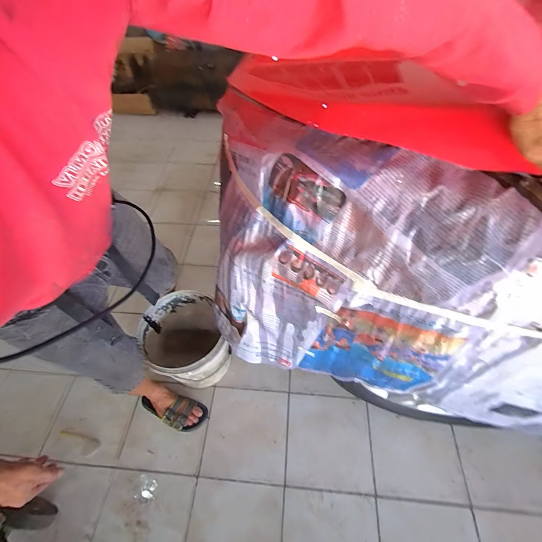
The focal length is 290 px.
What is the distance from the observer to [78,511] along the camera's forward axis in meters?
0.97

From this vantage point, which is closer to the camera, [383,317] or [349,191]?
[349,191]

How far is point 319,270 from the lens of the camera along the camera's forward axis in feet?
1.81

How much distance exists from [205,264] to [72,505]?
3.357 feet

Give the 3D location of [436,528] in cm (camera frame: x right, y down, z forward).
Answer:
(50.8, 78.8, 88.9)

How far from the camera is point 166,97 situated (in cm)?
225.0

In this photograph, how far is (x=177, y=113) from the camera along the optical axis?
92.08 inches

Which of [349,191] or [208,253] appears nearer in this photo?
[349,191]

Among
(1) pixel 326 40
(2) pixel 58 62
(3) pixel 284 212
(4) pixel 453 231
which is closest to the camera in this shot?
(2) pixel 58 62

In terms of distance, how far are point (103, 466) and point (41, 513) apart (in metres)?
0.18

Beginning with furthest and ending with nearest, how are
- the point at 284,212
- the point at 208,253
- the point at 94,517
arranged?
the point at 208,253 > the point at 94,517 > the point at 284,212

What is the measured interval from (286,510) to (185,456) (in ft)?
1.26

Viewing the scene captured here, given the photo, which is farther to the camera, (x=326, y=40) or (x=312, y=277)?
(x=312, y=277)

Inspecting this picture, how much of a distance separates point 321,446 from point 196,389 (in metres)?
0.51

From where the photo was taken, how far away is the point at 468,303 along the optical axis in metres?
0.45

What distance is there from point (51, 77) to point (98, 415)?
4.165 feet

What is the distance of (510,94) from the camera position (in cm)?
30.3

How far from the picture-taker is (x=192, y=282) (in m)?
1.40

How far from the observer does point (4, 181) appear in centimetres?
21.6

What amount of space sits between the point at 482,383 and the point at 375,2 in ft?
2.34

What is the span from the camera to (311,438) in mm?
1036

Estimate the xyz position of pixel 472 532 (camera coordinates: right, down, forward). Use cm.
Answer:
(60.9, 79.1, 87.8)

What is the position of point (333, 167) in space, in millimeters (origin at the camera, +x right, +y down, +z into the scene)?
(97, -160, 447)
